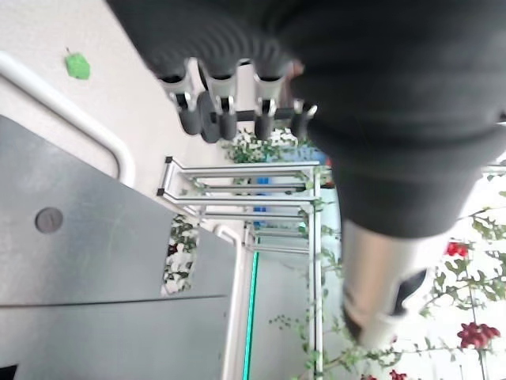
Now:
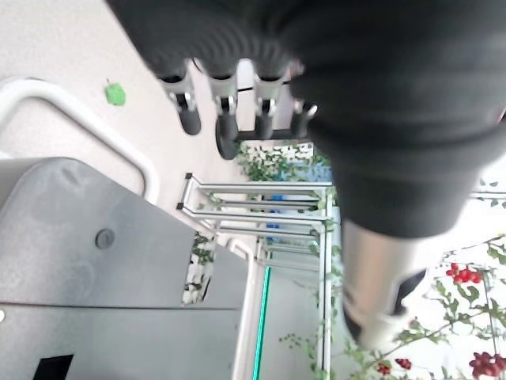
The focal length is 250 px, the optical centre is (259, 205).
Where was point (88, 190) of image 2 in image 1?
[25, 159]
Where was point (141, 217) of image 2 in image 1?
[103, 195]
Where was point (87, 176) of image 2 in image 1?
[22, 141]
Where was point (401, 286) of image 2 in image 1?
on the gripper
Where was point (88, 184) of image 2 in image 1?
[24, 151]
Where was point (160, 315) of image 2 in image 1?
[136, 308]
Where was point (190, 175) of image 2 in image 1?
[171, 159]
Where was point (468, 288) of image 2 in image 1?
[455, 261]
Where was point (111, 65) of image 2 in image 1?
[70, 32]
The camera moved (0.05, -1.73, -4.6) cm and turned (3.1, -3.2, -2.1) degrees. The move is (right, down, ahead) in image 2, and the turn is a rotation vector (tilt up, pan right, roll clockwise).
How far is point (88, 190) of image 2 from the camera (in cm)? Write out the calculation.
In image 1: (25, 159)
Lens distortion: small
Without the rotation = (25, 159) rotated by (-3.1, 3.2, 2.1) degrees = (53, 167)
Disparity in x = 53 − 88 = -35 px
Pixels from centre = 53 − 259 = -206 px
Depth = (focal length × move right − pixels from centre × move ahead) / disparity = (250 × 0.05 − (-206) × (-4.6)) / (-35) = (12.5 − 947.6) / (-35) = -935.1 / (-35) = 26.7 cm
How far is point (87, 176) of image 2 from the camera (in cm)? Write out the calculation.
In image 1: (22, 141)
Lens distortion: small
Without the rotation = (22, 141) rotated by (-3.1, 3.2, 2.1) degrees = (52, 150)
Disparity in x = 52 − 87 = -35 px
Pixels from centre = 52 − 259 = -207 px
Depth = (focal length × move right − pixels from centre × move ahead) / disparity = (250 × 0.05 − (-207) × (-4.6)) / (-35) = (12.5 − 952.2) / (-35) = -939.7 / (-35) = 26.8 cm
